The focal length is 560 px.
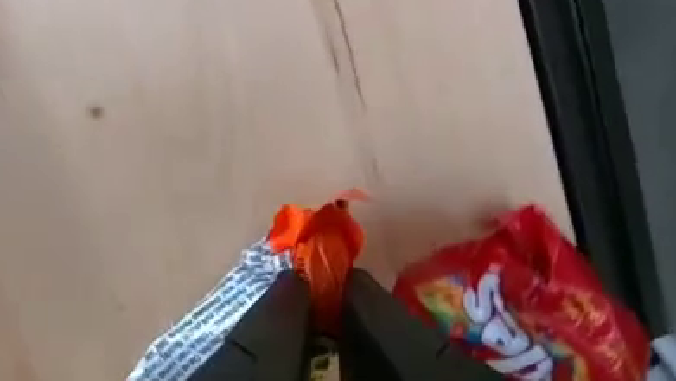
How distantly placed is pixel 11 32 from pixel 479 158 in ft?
0.373

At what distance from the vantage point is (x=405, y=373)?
6.8cm

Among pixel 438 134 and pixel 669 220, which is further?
pixel 669 220

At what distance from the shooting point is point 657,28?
0.730 metres

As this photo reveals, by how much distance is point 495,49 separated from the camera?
0.480ft

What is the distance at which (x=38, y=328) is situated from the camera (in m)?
0.119

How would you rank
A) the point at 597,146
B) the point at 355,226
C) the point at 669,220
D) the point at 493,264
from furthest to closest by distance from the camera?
the point at 669,220 > the point at 597,146 > the point at 493,264 > the point at 355,226

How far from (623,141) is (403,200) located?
0.065 metres

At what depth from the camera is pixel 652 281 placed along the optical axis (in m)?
0.168

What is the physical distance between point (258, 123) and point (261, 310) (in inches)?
2.26

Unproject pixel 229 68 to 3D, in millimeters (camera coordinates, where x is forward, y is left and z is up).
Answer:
(127, 25, 28)

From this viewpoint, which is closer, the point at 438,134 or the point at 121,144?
the point at 121,144

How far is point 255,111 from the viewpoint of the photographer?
12.9cm

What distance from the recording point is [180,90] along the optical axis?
0.406ft

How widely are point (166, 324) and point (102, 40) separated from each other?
66 millimetres

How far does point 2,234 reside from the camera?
0.115 m

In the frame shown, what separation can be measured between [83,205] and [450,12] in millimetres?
98

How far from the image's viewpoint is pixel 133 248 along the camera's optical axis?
0.124 meters

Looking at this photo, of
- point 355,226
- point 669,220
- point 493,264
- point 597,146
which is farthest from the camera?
point 669,220

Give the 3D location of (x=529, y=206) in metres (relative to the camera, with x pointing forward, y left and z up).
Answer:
(0.144, -0.047, -0.004)

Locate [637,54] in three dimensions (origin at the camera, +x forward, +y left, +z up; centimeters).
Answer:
(72.0, -35.7, 16.3)

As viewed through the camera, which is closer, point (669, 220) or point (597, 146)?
point (597, 146)

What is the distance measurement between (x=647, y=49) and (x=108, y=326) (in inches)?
30.03
